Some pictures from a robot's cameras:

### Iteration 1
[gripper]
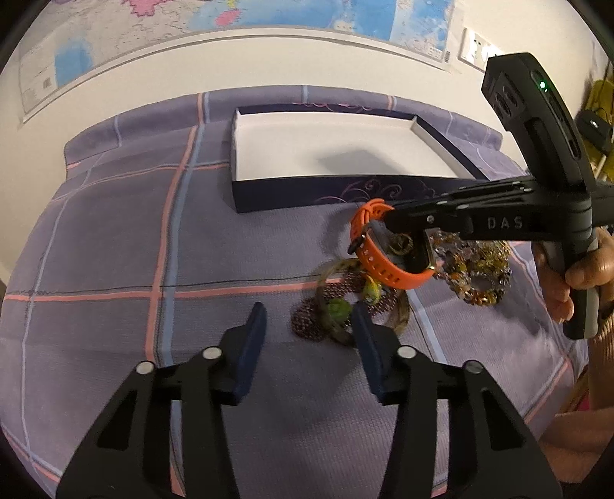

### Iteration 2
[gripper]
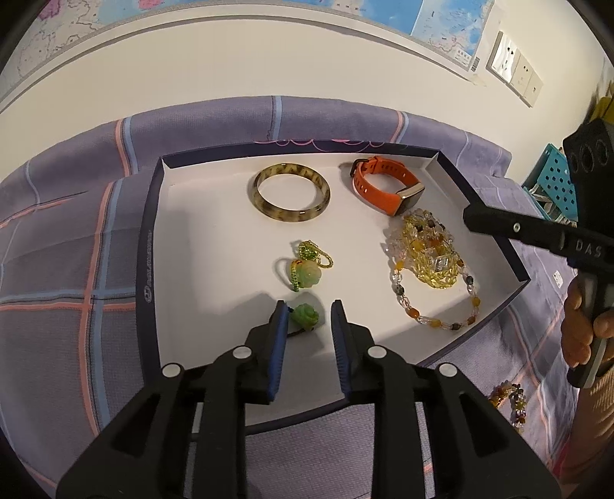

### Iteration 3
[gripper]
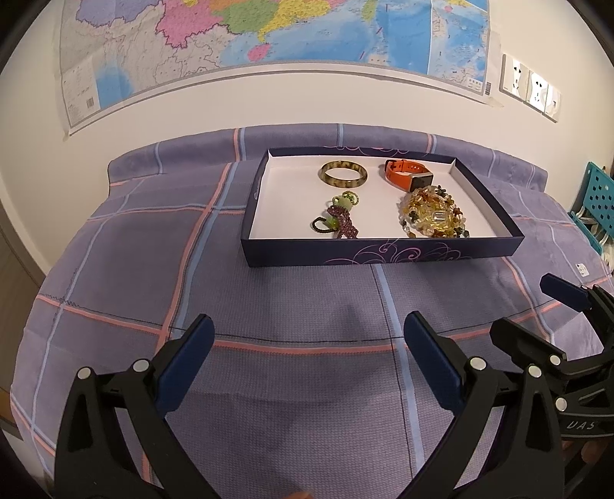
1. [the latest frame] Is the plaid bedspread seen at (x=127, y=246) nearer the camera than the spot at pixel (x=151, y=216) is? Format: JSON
{"answer": true}
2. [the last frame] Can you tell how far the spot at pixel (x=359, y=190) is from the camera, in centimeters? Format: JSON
{"answer_cm": 27.9}
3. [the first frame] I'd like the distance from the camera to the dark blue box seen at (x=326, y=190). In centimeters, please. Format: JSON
{"answer_cm": 19.0}
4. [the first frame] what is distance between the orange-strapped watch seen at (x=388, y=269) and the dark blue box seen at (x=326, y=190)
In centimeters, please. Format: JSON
{"answer_cm": 8.8}
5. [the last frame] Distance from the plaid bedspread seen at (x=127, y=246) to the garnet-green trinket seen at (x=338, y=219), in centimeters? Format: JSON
{"answer_cm": 23.6}
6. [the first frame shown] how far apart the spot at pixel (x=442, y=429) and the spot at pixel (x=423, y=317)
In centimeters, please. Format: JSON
{"answer_cm": 8.0}
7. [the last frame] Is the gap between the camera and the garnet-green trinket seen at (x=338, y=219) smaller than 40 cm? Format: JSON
{"answer": true}
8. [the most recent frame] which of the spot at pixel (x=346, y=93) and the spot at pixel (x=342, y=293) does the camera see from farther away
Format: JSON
{"answer": "spot at pixel (x=346, y=93)"}
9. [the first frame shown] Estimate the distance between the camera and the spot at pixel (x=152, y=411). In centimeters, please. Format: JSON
{"answer_cm": 4.6}
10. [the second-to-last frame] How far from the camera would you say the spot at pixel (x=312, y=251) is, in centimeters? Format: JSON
{"answer_cm": 15.2}
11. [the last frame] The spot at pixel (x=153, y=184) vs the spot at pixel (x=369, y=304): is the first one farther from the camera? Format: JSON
{"answer": true}
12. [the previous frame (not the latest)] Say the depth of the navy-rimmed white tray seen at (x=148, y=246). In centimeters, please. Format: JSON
{"answer_cm": 11.5}
